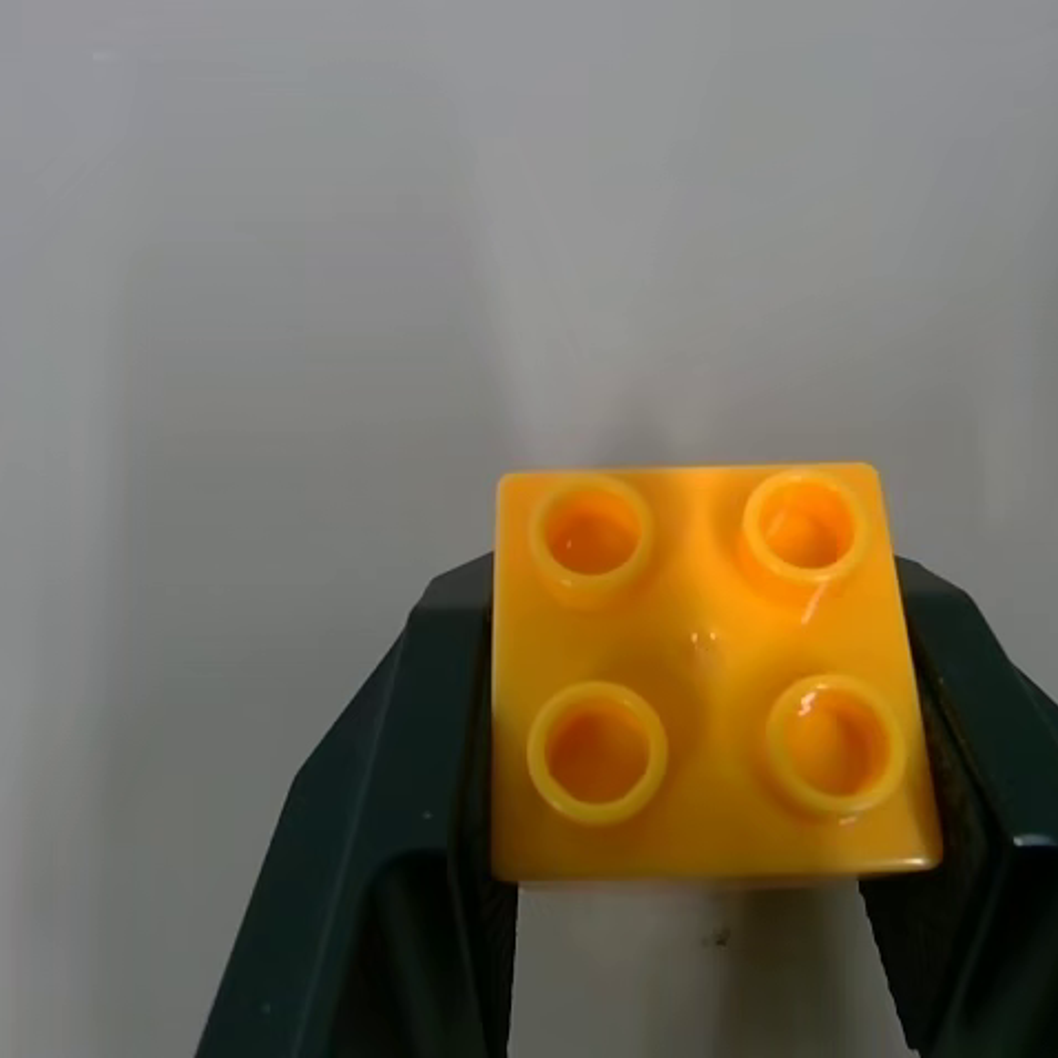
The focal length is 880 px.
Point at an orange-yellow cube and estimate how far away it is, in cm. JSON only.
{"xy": [704, 671], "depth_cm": 7.0}
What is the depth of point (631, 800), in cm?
6.4
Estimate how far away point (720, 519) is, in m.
0.07
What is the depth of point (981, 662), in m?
0.07
